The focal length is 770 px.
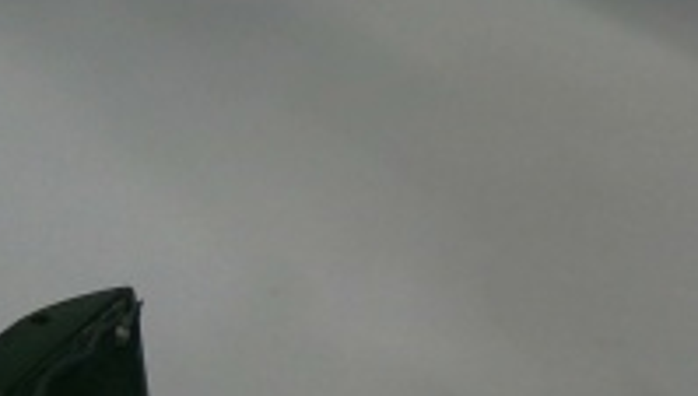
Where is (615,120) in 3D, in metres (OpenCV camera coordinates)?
(0.057, -0.016, 0.158)

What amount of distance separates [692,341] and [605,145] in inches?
1.81

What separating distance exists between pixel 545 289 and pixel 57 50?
0.425 ft

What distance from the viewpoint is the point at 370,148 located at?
0.16 m

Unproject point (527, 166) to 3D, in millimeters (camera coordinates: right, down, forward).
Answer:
(37, -6, 155)

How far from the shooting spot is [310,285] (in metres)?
0.15

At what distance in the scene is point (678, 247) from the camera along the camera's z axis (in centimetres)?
13.9

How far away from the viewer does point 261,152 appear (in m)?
0.17

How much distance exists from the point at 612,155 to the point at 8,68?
0.462ft

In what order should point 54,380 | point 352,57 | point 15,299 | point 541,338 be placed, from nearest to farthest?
point 54,380 < point 541,338 < point 15,299 < point 352,57

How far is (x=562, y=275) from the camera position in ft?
0.46

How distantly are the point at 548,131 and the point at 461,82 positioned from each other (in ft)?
0.08

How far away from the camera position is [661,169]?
14.9 cm

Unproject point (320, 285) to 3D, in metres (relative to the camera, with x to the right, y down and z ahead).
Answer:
(-0.005, 0.017, 0.148)

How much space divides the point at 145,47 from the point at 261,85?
3.2cm

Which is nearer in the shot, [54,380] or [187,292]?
[54,380]

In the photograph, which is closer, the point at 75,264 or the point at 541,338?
the point at 541,338

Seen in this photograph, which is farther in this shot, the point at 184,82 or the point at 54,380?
the point at 184,82

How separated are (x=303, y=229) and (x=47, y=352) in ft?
0.27

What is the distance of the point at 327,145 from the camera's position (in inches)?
6.55

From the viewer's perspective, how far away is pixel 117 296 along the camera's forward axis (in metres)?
0.09

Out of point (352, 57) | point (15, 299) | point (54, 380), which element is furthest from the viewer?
point (352, 57)

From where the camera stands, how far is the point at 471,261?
0.14 meters
